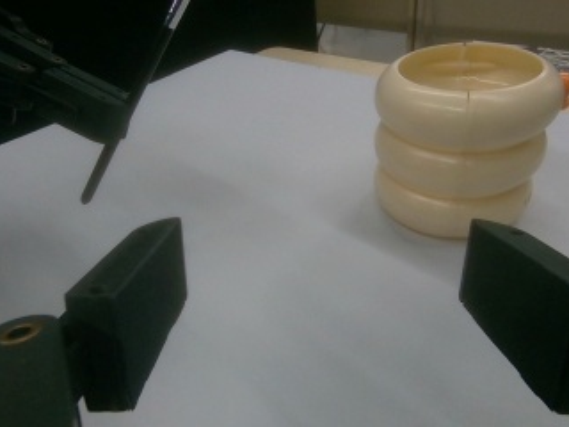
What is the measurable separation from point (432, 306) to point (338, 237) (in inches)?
3.15

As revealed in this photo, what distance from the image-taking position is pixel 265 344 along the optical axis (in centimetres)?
21.6

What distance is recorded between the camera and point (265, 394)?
0.194m

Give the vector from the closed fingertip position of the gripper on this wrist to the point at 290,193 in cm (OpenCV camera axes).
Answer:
(-0.5, -2.3, 20.7)

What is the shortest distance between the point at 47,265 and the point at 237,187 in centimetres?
15.8

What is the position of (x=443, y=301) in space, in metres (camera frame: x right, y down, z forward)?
(0.092, 0.051, 0.221)

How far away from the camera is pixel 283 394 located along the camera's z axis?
19.3 cm

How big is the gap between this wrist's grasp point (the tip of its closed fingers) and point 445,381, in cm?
12.6

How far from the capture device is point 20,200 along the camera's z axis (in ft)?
1.206

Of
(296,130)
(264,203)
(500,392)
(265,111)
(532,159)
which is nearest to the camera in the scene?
(500,392)

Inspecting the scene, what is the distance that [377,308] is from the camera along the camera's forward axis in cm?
22.4

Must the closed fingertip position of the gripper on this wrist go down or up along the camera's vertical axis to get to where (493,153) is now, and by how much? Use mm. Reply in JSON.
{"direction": "up", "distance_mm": 39}

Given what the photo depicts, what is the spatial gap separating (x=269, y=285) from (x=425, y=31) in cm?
166.1

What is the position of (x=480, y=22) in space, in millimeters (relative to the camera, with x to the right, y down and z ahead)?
(738, -718, 1434)

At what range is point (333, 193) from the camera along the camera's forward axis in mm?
312

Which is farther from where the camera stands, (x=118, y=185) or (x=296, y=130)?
(x=296, y=130)

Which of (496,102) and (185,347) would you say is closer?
(496,102)

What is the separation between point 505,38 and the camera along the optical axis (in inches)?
55.62

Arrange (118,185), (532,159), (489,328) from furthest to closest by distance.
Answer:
(118,185)
(532,159)
(489,328)

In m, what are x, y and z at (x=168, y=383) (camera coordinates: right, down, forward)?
(-0.062, 0.090, 0.205)

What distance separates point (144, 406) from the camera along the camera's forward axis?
19.8 centimetres

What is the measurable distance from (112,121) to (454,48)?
0.219 m

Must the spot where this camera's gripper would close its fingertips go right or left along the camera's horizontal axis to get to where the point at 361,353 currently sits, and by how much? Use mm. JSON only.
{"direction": "right", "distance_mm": 31}

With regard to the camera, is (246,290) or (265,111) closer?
(246,290)

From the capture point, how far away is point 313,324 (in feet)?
0.725

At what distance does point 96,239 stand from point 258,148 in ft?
0.551
